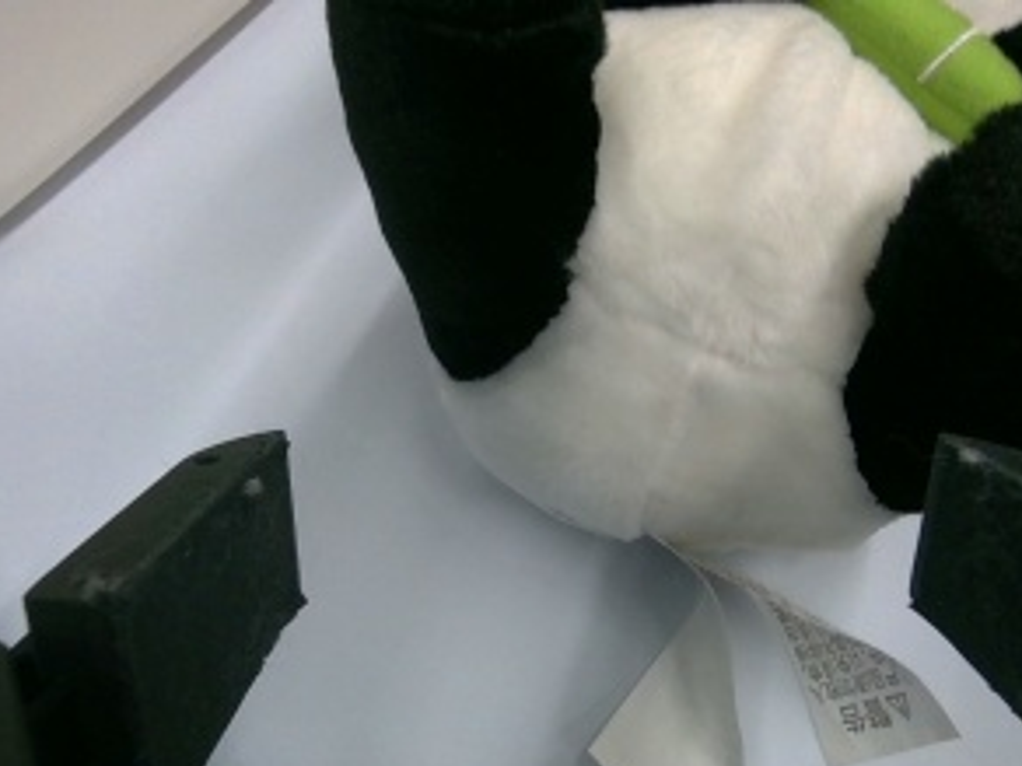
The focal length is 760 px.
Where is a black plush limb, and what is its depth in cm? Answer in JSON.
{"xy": [463, 71], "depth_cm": 11.7}
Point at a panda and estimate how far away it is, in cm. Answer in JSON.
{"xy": [757, 285], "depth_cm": 13.5}
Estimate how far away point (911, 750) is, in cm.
18.4
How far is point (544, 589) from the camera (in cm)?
19.8
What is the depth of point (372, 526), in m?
0.203
